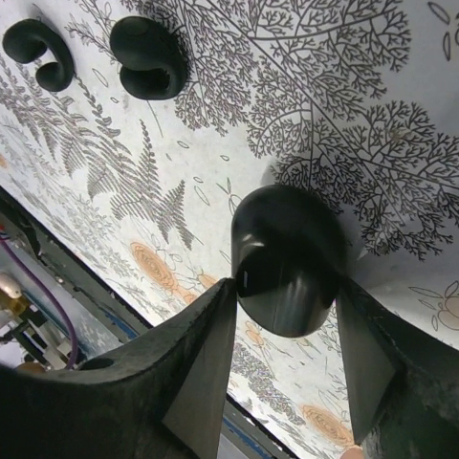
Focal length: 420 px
Input: Before grasping the black earbud at (30, 37), does the gripper need to go left?
Output: yes
Input: gripper pushed 6 centimetres where it points... still short of the black earbud at (30, 37)?
Output: yes
